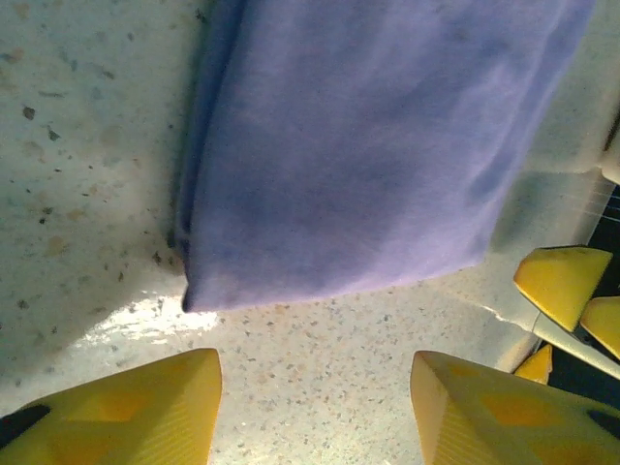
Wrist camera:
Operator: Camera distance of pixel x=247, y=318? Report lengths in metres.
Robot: 0.130 metres
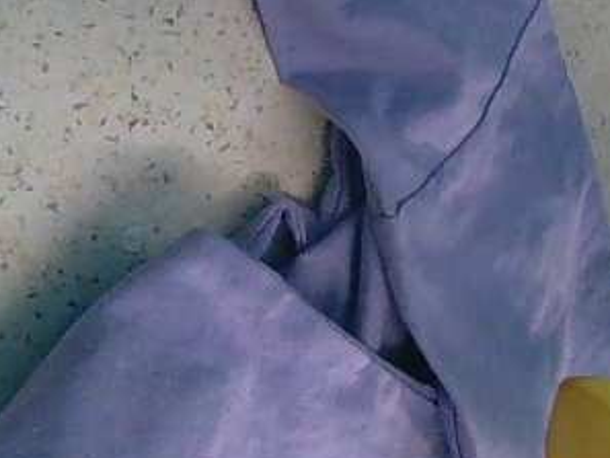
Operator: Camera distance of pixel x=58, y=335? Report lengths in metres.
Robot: 0.210 metres
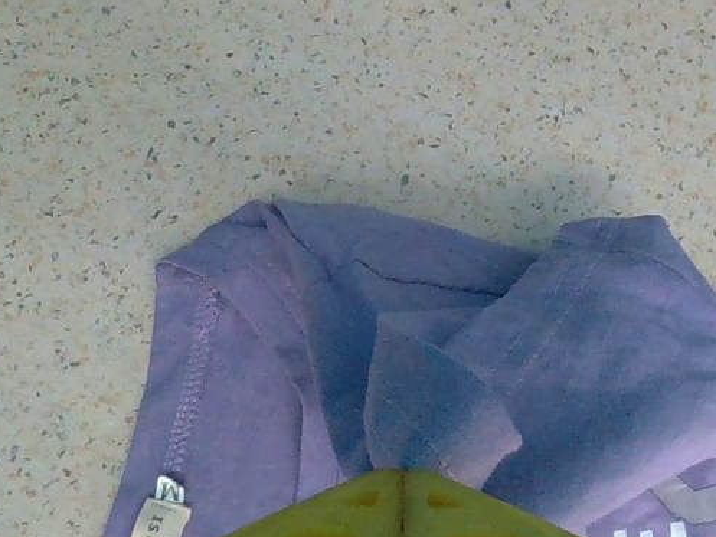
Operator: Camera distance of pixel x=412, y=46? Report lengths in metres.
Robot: 0.257 metres
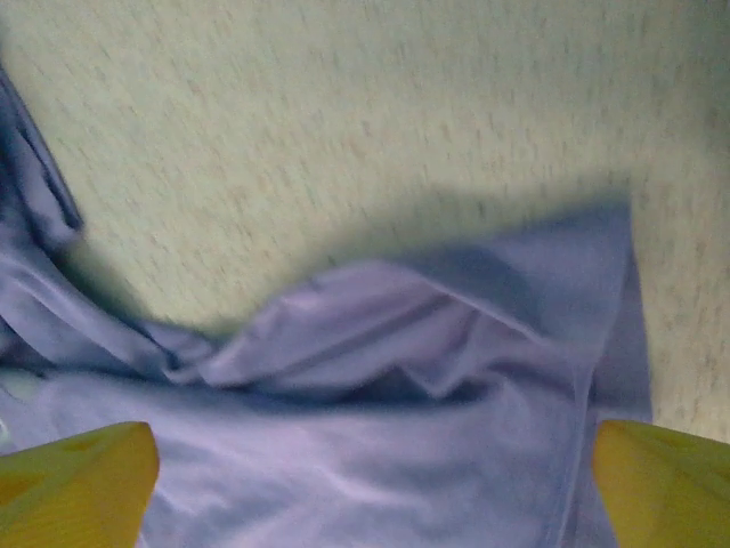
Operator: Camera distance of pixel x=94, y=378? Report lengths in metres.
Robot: 0.260 metres
